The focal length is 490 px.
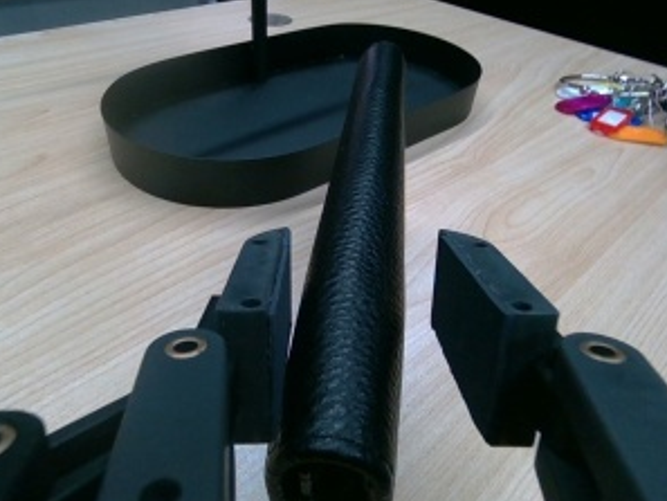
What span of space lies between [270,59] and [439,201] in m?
0.206

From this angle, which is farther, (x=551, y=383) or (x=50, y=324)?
(x=50, y=324)

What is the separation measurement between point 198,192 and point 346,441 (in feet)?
0.690

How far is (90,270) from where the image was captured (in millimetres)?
221

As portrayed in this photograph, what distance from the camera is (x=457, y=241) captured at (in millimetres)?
98

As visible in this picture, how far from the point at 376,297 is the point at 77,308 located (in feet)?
0.526

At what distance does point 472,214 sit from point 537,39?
0.383 m

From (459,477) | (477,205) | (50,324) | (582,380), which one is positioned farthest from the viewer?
(477,205)

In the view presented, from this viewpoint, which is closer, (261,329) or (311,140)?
(261,329)

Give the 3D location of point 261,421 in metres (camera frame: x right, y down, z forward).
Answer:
(-0.011, 0.027, 0.076)

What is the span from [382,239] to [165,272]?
14.1cm

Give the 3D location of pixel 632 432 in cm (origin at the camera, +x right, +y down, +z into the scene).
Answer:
(3.3, 2.0, 5.5)

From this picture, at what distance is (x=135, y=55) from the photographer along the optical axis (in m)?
0.427

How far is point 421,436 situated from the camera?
17.6 centimetres

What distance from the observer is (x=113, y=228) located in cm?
24.5

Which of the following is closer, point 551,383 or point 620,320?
point 551,383

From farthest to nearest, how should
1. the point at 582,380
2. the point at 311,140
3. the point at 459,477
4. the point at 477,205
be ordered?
the point at 311,140
the point at 477,205
the point at 459,477
the point at 582,380

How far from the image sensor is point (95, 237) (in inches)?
9.41

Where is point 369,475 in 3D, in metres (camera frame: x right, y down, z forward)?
(0.005, 0.033, 0.072)

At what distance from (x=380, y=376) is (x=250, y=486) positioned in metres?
0.097

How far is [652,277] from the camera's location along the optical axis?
253 millimetres

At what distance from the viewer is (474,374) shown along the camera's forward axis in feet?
0.281

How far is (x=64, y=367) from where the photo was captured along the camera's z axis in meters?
0.182
